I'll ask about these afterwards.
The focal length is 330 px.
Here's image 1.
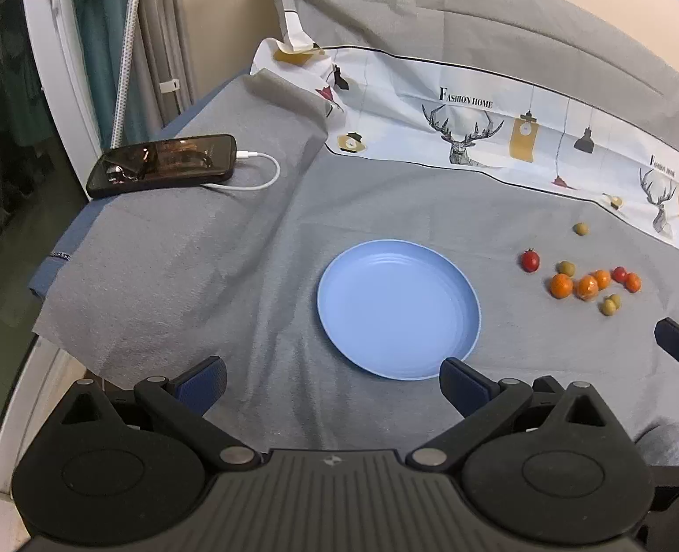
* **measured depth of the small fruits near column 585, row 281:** 0.408 meters
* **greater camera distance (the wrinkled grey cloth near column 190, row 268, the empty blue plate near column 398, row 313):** the empty blue plate
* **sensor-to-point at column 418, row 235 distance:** 0.484 meters
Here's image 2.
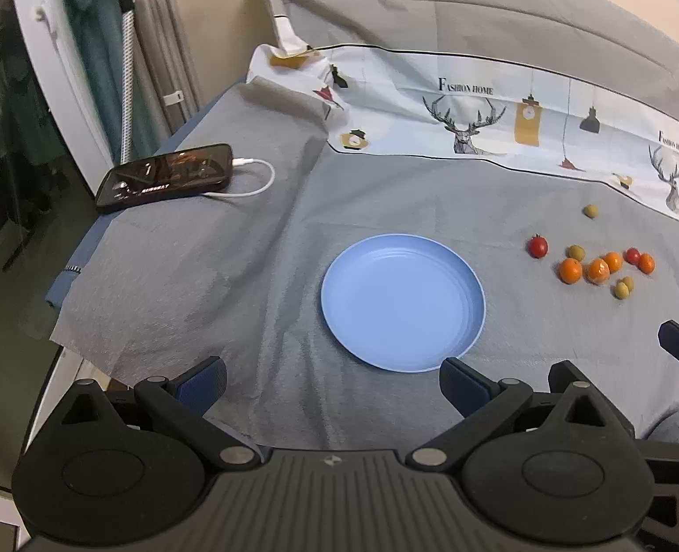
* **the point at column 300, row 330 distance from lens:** 0.372 meters
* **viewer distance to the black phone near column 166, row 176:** 0.303 meters
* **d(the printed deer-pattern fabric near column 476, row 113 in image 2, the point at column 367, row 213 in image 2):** 0.377 meters
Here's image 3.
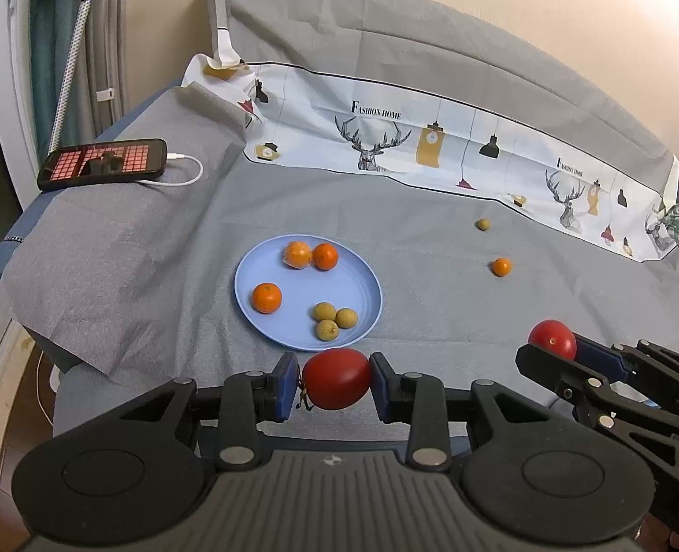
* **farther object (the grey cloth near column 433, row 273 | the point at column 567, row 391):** the grey cloth near column 433, row 273
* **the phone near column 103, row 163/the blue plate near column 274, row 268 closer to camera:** the phone
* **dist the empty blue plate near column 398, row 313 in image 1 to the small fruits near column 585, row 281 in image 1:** 0.318 meters
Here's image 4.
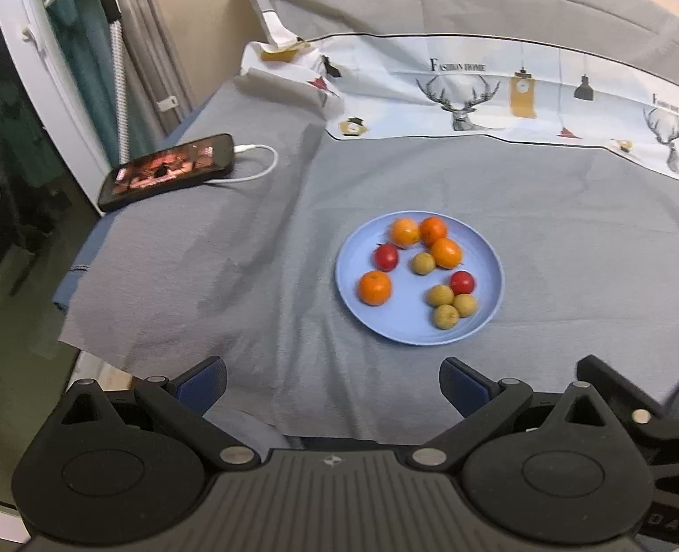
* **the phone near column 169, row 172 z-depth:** 0.298 meters
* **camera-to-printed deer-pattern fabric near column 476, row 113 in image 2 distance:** 0.608 meters
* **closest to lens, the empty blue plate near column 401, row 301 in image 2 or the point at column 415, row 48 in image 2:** the empty blue plate near column 401, row 301 in image 2
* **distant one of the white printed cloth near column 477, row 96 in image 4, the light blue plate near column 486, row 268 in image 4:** the white printed cloth
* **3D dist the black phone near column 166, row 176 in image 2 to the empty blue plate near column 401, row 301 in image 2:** 0.306 meters
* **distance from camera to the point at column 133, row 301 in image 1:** 0.211 meters
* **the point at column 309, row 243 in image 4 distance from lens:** 0.443 meters
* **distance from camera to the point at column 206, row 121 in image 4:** 0.369 meters
